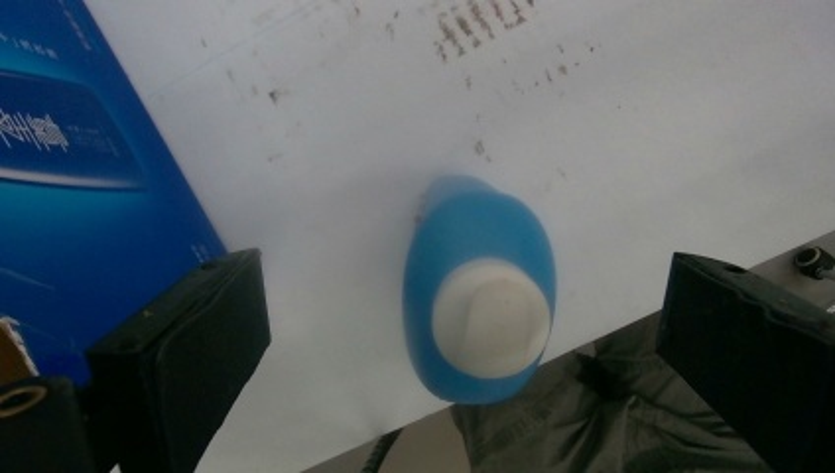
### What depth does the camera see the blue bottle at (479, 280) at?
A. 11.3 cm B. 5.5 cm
A.

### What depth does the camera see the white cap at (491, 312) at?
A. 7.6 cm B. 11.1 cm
B.

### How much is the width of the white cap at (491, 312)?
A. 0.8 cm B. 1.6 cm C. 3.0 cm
C.

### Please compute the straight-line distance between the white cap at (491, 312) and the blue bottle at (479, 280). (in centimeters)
0.9 cm

